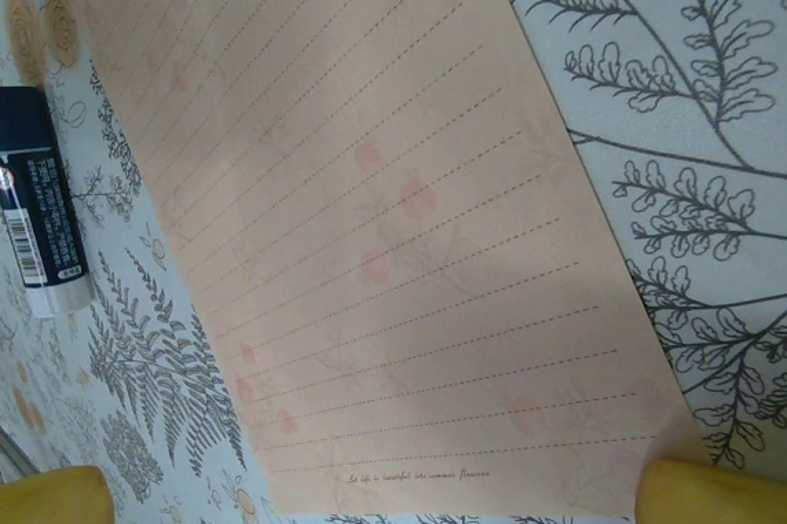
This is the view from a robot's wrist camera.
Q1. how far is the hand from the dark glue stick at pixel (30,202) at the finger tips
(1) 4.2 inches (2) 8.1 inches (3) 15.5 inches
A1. (2) 8.1 inches

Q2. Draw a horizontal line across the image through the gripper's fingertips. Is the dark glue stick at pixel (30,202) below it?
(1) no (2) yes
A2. (1) no

